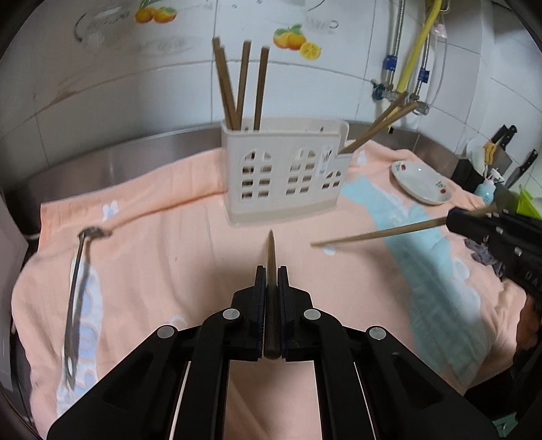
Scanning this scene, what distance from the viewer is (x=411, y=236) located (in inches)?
12.71

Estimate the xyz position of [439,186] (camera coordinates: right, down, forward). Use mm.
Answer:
(460, -90, 439)

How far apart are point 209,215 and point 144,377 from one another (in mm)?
284

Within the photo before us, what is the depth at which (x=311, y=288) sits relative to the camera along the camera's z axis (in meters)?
0.24

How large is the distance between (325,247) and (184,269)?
0.19 meters

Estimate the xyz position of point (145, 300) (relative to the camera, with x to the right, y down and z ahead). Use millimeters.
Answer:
(-145, 92, 201)

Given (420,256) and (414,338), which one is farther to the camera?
(420,256)

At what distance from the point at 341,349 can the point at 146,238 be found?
28.7 centimetres

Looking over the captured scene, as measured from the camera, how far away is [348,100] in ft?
1.29

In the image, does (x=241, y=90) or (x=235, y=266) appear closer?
(x=241, y=90)

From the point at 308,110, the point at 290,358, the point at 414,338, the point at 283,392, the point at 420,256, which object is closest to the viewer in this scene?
the point at 290,358

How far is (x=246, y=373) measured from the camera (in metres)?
0.16

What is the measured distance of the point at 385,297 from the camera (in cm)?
23.4

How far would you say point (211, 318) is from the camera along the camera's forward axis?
7.6cm

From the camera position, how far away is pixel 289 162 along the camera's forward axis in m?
0.26

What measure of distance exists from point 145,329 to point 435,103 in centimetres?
85.6

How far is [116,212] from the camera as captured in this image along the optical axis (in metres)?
0.28

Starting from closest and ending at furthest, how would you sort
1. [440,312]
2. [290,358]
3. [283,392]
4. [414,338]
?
[290,358], [283,392], [414,338], [440,312]

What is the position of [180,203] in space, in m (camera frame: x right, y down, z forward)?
(-0.148, -0.027, 0.324)

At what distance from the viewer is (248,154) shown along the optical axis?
23.6 cm

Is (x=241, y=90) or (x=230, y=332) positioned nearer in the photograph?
(x=230, y=332)

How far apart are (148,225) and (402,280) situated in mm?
379

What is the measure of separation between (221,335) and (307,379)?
0.15m
